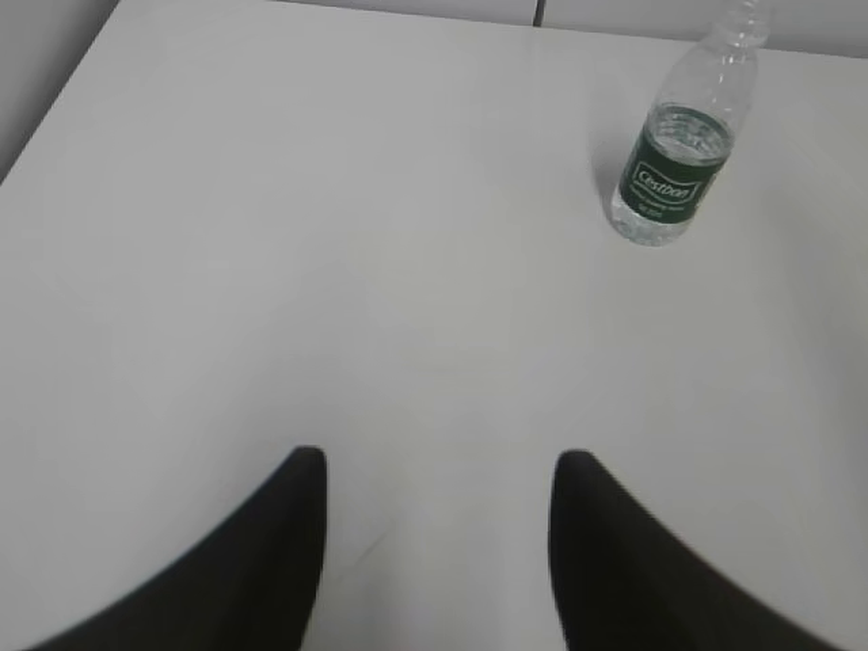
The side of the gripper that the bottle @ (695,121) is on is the right.
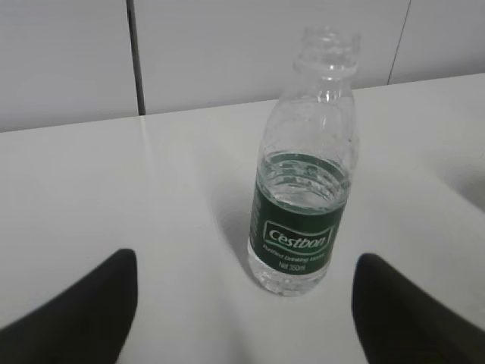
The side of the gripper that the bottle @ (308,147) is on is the right.
